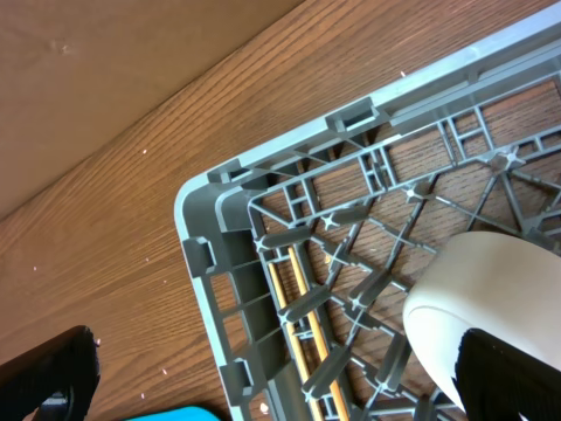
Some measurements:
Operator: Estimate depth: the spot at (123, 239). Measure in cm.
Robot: Approximately 46.0 cm.
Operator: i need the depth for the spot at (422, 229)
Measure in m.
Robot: Depth: 0.299 m.
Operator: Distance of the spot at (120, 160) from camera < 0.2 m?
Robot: No
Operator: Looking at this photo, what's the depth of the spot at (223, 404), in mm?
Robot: Roughly 398 mm from the viewpoint.
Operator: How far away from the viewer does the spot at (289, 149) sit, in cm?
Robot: It's roughly 24.8 cm from the lens.
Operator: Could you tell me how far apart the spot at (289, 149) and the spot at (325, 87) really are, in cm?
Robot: Looks like 11.7 cm.
